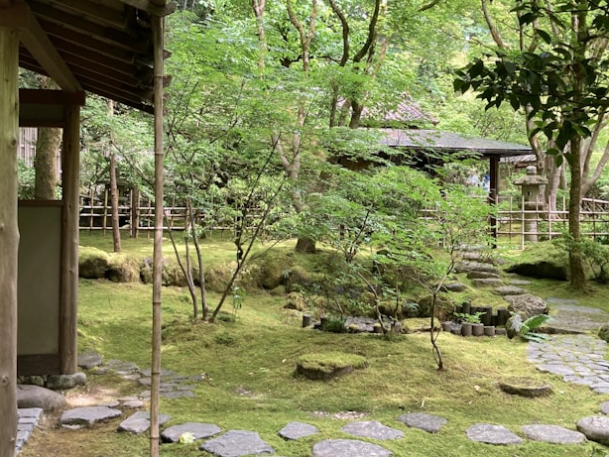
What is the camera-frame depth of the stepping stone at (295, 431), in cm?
507.0
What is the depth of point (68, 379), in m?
6.04
